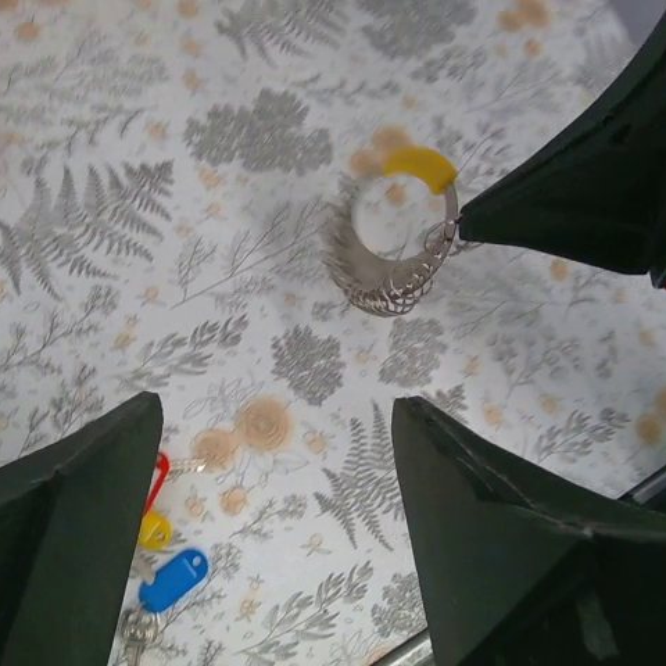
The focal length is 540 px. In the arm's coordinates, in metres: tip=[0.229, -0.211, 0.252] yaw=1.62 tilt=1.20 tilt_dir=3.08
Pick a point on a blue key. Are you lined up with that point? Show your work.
Blue key: pixel (183, 572)
Spot straight below the gripper: (188, 471)
Gap right in the picture ≈ 0.001 m
Gap up in the picture ≈ -0.065 m
Picture right, in the arm's axes = (cos(yaw), sin(yaw)) = (cos(1.62), sin(1.62)) = (-0.049, 0.999)
Picture up, in the arm's axes = (-sin(yaw), cos(yaw)) = (-0.999, -0.049)
Move = gap right × picture right + gap up × picture up = 0.001 × (-0.049, 0.999) + (-0.065) × (-0.999, -0.049) = (0.065, 0.004) m
Goal = tip + move = (0.229, -0.211) + (0.065, 0.004) = (0.294, -0.207) m
Length of the move = √(0.065² + 0.004²) = 0.065 m
Lined up (within 0.02 m)? 0.065 ≥ 0.02, so no
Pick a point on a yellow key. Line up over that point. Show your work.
Yellow key: pixel (156, 533)
Spot straight below the gripper: (188, 471)
Gap right in the picture ≈ -0.019 m
Gap up in the picture ≈ -0.041 m
Picture right, in the arm's axes = (cos(yaw), sin(yaw)) = (cos(1.62), sin(1.62)) = (-0.049, 0.999)
Picture up, in the arm's axes = (-sin(yaw), cos(yaw)) = (-0.999, -0.049)
Move = gap right × picture right + gap up × picture up = -0.019 × (-0.049, 0.999) + (-0.041) × (-0.999, -0.049) = (0.042, -0.017) m
Goal = tip + move = (0.229, -0.211) + (0.042, -0.017) = (0.271, -0.228) m
Length of the move = √(0.042² + (-0.017)²) = 0.045 m
Lined up already (within 0.02 m)? 0.045 ≥ 0.02, so no
